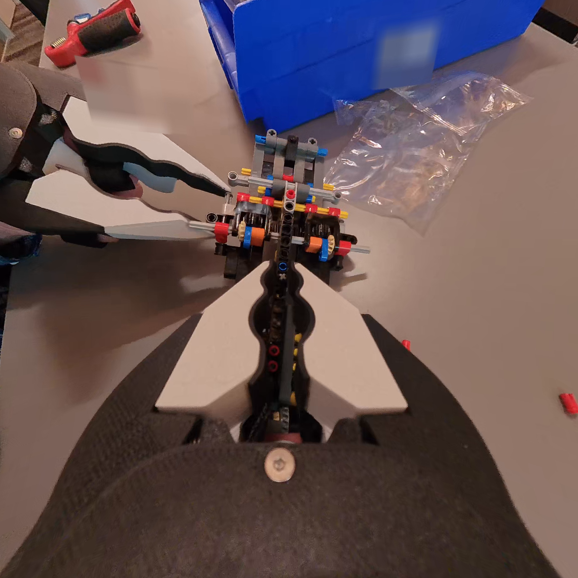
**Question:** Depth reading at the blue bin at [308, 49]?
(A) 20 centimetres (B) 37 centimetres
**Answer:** (A) 20 centimetres

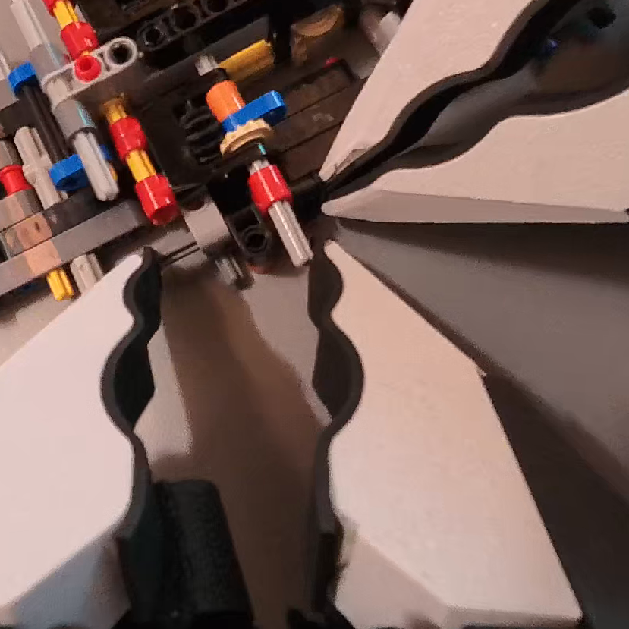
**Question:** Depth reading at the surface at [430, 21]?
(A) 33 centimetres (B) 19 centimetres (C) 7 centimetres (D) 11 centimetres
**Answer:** (D) 11 centimetres

